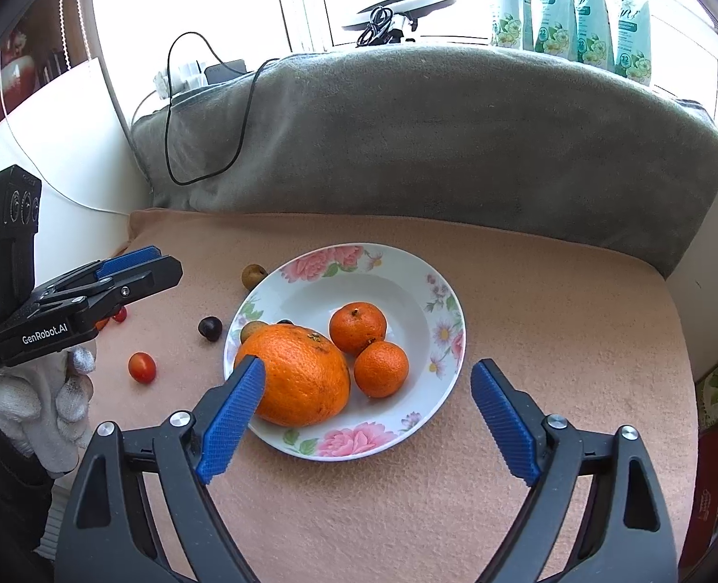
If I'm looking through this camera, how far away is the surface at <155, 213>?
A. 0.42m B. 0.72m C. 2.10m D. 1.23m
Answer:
A
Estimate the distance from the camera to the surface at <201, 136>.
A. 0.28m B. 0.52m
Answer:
A
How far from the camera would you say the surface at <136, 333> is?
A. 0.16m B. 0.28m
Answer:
B
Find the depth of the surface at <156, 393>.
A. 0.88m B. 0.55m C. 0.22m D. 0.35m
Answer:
C
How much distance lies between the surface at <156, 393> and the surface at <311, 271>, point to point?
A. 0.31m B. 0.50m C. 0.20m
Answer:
C
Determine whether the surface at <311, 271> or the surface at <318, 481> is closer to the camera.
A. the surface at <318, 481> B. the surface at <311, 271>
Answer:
A
